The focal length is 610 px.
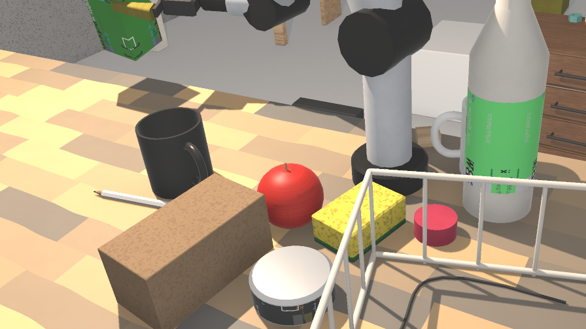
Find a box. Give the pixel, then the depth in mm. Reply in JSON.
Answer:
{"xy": [187, 250], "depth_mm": 577}

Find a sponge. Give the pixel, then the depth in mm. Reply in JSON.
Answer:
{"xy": [340, 213], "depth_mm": 660}

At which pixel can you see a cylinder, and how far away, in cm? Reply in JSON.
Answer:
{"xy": [437, 225], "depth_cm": 64.7}

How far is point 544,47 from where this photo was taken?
0.584 meters

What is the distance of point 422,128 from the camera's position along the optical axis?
83.1 centimetres

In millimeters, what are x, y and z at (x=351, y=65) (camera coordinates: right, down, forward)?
(65, -110, 671)

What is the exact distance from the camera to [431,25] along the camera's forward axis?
669mm

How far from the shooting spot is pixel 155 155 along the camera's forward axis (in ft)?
2.470

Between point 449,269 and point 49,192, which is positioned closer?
point 449,269

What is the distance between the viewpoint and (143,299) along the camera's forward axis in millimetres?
576

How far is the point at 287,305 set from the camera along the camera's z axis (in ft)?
1.841

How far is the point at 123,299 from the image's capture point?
61.6 centimetres

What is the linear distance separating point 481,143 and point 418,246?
12.9 cm

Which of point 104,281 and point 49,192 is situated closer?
point 104,281

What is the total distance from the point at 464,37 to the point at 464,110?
213.3 cm

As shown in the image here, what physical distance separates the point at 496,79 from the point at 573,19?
170.7cm

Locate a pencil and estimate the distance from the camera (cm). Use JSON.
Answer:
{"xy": [132, 198], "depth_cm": 78.5}

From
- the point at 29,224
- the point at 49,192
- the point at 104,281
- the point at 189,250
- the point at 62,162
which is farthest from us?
the point at 62,162

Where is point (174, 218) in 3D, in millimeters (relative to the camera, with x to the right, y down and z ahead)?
(-121, 55, 622)

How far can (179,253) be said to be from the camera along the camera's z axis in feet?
1.881

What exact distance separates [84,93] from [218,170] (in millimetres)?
420
